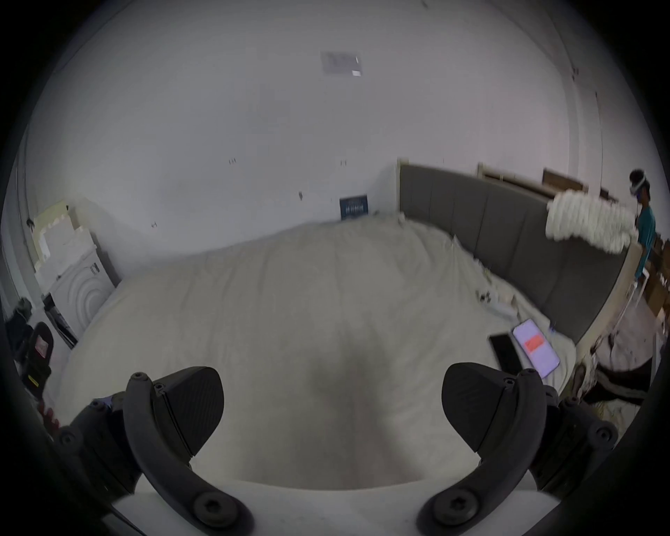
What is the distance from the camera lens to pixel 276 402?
33.5 centimetres

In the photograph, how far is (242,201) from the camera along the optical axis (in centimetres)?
101.3

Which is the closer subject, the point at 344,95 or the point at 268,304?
the point at 268,304

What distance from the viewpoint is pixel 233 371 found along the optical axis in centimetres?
39.3

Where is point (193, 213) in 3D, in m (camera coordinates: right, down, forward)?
(-0.842, -0.330, 0.955)

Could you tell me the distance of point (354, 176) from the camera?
1.098 m

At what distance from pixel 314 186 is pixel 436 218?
68.5cm

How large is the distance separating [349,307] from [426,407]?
0.319 m

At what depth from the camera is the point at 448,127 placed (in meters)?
1.014

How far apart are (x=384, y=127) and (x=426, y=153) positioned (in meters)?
0.354

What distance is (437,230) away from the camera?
761 mm

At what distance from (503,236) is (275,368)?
73.8cm

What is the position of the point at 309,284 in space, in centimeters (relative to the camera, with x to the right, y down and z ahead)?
(-8.4, 5.1, 64.0)

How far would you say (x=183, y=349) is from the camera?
438mm

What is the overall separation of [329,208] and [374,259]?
0.589 m

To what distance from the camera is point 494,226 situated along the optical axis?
495mm

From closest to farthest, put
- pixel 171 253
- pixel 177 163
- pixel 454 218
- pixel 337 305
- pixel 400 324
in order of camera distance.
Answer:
pixel 400 324 → pixel 337 305 → pixel 454 218 → pixel 177 163 → pixel 171 253

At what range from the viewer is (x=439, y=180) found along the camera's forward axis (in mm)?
725

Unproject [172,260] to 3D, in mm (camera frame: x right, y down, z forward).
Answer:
(-1104, -54, 1045)

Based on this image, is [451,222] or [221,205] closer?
[451,222]

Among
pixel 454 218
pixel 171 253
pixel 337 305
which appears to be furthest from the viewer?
pixel 171 253

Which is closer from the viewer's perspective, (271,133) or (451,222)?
(451,222)

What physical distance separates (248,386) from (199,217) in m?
1.041
